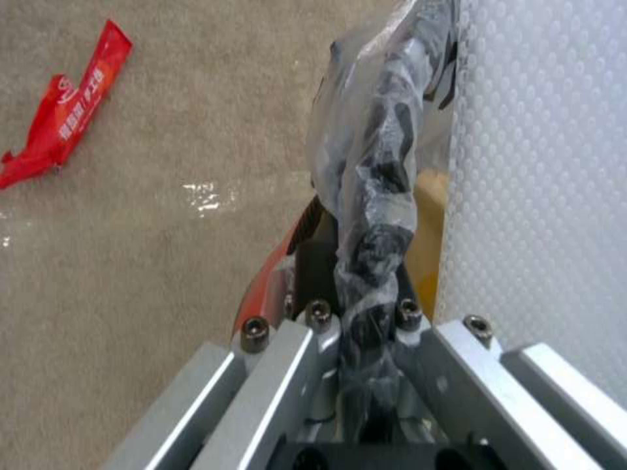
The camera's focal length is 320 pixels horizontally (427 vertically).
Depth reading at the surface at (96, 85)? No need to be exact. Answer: 45 centimeters
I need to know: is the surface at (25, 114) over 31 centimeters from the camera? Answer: yep
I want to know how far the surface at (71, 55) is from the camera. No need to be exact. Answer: 47 centimeters
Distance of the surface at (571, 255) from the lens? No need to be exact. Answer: 12 centimeters
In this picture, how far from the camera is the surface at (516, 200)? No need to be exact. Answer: 11 centimeters
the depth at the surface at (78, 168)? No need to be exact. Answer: 43 centimeters
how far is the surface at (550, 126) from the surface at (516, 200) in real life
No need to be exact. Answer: 2 centimeters
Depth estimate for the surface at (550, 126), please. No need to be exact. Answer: 10 centimeters
